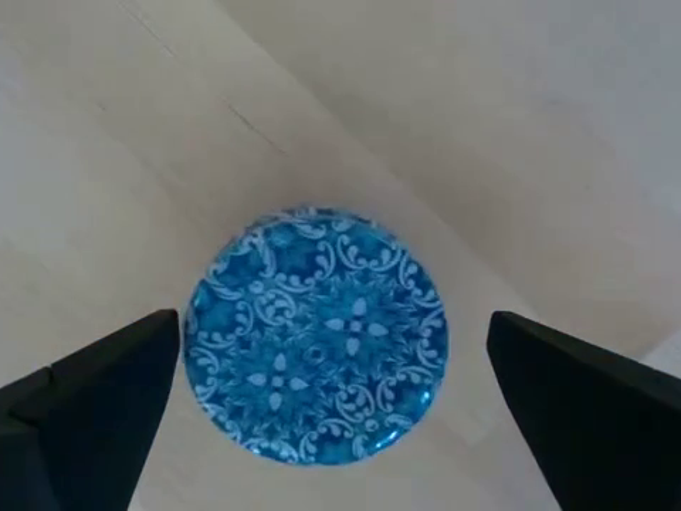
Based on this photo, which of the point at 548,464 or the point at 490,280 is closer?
the point at 548,464

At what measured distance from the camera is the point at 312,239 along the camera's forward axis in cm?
9.8

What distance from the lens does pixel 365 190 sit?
0.456 feet

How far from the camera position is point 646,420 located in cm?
7.0

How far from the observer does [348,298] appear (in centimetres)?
10.1

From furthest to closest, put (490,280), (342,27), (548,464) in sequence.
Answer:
(490,280)
(342,27)
(548,464)

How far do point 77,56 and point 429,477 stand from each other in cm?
17.5

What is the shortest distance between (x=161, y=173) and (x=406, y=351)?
0.284 ft

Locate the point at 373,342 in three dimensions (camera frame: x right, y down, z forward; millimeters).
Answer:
(7, 19, 104)

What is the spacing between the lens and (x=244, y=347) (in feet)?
0.334

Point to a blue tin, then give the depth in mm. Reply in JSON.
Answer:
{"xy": [319, 332], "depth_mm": 103}

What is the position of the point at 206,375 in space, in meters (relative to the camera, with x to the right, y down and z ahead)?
(-0.030, 0.027, 0.101)

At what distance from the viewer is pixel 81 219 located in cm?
13.4

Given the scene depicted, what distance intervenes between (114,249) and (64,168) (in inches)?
1.10

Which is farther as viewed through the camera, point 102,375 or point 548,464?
point 548,464

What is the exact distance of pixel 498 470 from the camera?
165 mm

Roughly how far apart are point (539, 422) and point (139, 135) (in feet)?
0.407

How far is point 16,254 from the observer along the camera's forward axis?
0.135 meters
